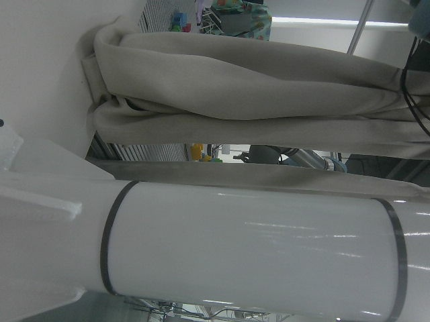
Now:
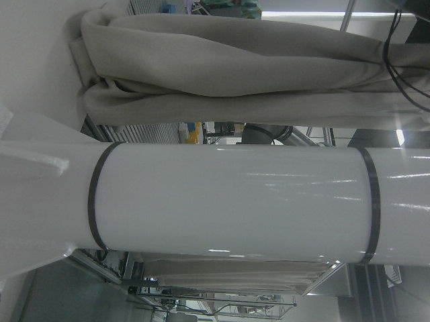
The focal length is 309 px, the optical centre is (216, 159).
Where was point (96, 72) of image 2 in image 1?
[107, 90]
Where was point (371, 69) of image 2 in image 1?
[388, 97]
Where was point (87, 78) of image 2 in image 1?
[98, 95]
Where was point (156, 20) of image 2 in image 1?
[171, 39]
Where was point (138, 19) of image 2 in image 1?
[152, 37]
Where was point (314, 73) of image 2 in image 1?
[329, 99]
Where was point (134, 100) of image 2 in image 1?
[145, 118]
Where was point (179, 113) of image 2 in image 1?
[190, 134]
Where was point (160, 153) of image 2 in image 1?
[176, 199]
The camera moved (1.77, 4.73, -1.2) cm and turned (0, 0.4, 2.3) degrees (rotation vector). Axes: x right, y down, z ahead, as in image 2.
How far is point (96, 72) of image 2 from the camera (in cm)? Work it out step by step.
Same point in image 1: (107, 90)
Lens distortion: small
Corrected for the turn = (107, 90) rotated by (0, -0.4, -2.3) degrees = (102, 94)
Parallax in y = 94 - 72 = 22 px
Pixels from centre = 94 - 159 = -65 px
Depth = (focal length * move down - pixels from centre * move ahead) / parallax = (309 * 4.73 - (-65) * (-1.2)) / 22 = (1461.57 - 78) / 22 = 1383.57 / 22 = 62.9 cm
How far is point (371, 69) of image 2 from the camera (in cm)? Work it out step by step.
Same point in image 1: (388, 97)
Lens distortion: small
Corrected for the turn = (388, 97) rotated by (0, -0.4, -2.3) degrees = (383, 90)
Parallax in y = 90 - 69 = 21 px
Pixels from centre = 90 - 159 = -69 px
Depth = (focal length * move down - pixels from centre * move ahead) / parallax = (309 * 4.73 - (-69) * (-1.2)) / 21 = (1461.57 - 82.8) / 21 = 1378.77 / 21 = 65.7 cm
